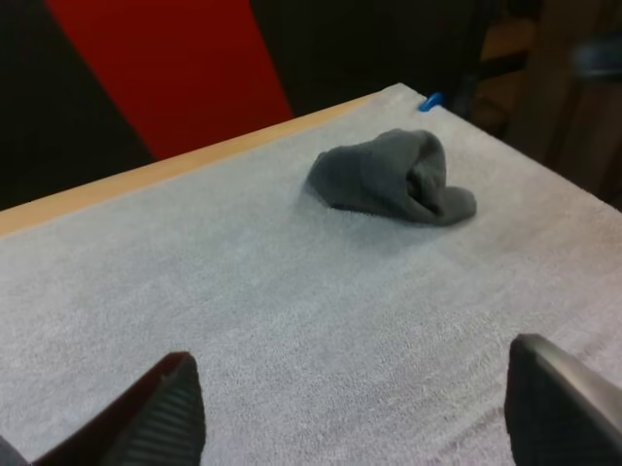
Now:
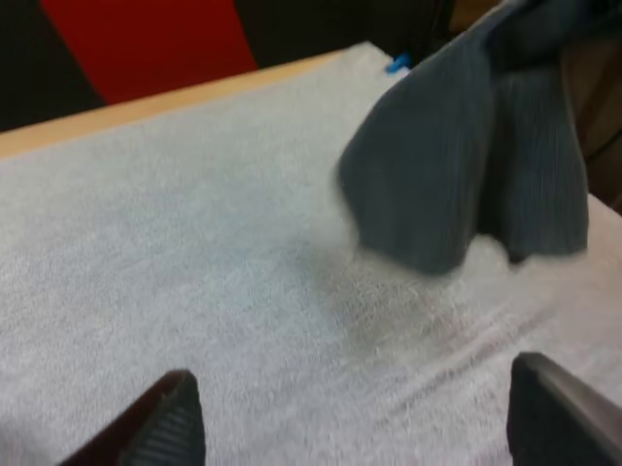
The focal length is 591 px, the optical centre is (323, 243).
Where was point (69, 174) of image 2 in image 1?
[123, 227]
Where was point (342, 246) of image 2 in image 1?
[384, 284]
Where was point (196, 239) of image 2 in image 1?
[243, 284]
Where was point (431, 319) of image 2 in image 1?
[478, 355]
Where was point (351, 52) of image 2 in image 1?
[384, 94]
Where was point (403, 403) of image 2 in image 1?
[453, 442]
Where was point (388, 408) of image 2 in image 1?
[437, 447]
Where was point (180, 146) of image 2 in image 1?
[224, 194]
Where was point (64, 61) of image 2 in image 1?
[114, 118]
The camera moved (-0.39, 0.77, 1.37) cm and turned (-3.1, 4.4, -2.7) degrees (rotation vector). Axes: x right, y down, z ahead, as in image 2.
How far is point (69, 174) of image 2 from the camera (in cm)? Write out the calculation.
Same point in image 1: (123, 227)
Lens distortion: small
Without the rotation = (123, 227) rotated by (3.1, -4.4, 2.7) degrees = (72, 183)
Parallax in y = 183 - 174 = 9 px, too small to triangulate
Depth by eye ≈ 56.0 cm
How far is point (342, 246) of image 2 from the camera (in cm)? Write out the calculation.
Same point in image 1: (384, 284)
Lens distortion: small
Without the rotation = (384, 284) rotated by (3.1, -4.4, 2.7) degrees = (337, 254)
Parallax in y = 254 - 246 = 8 px, too small to triangulate
Depth by eye ≈ 54.9 cm
